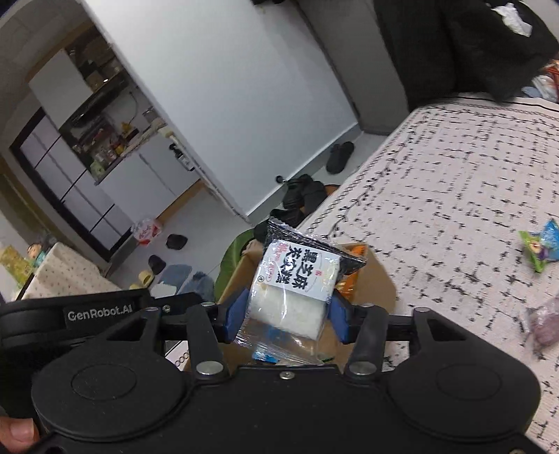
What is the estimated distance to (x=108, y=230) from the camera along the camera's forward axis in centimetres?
241.0

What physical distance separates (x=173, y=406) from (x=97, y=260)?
122.64 inches

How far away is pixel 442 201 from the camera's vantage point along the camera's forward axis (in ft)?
0.969

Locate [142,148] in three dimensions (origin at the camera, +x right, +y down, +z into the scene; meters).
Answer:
(-1.295, -0.727, 1.995)

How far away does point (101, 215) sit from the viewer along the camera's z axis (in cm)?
231.2

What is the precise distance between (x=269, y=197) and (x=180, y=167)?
130.3cm

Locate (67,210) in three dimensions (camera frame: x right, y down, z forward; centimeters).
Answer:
(-236.4, -21.0, 206.7)

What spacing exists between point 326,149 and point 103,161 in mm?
2162

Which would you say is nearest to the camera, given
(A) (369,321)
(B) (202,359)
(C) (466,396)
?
(C) (466,396)

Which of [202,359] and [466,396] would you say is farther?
[202,359]

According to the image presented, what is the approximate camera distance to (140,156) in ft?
6.582

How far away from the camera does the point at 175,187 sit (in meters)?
2.275

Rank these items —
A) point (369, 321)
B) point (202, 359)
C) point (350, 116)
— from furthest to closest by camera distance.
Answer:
point (350, 116) > point (369, 321) > point (202, 359)

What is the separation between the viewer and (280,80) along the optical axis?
3.933 ft

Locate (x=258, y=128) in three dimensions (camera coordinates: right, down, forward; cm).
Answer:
(-14.4, -51.2, 124.4)

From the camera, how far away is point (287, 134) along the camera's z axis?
4.344 feet

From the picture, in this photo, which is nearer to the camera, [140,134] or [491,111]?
[491,111]

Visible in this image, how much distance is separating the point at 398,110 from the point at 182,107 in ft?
3.497

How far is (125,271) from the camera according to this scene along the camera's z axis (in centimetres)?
205.2

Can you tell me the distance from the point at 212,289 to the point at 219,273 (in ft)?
0.329

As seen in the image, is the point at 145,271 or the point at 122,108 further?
the point at 122,108

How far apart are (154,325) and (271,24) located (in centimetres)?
147.2

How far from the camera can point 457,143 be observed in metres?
0.340
